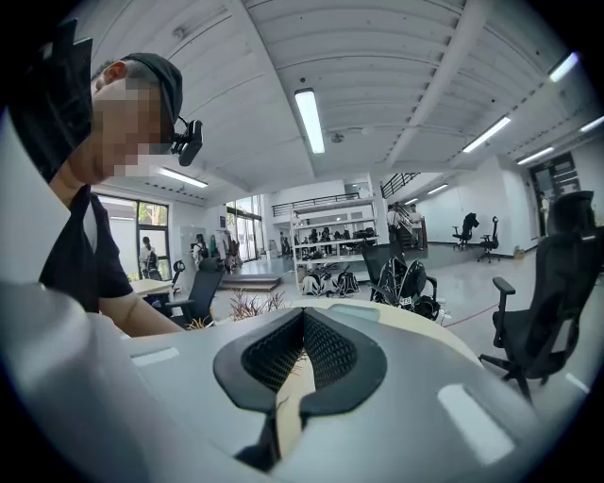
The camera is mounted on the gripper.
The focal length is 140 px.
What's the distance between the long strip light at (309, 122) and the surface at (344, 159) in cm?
Approx. 193 cm
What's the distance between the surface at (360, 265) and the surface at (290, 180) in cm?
Approx. 304 cm
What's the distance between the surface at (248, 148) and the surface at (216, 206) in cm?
Approx. 274 cm
